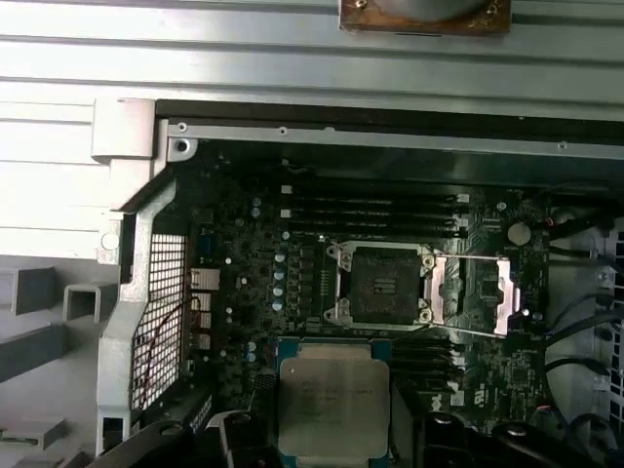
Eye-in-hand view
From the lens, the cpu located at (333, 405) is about 15 cm away.
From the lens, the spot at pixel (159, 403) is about 25 cm away.
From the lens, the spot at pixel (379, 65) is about 36 cm away.
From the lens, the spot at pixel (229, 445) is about 10 cm away.
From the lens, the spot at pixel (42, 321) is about 35 cm away.
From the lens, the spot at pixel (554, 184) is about 32 cm away.
